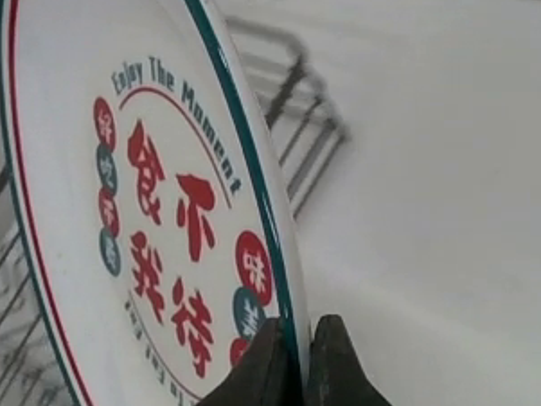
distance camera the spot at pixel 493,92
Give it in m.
0.493 m
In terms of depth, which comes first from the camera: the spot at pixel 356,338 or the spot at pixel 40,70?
The spot at pixel 40,70
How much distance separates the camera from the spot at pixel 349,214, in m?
0.521 m
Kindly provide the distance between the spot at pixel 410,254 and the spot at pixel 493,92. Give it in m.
0.129 m
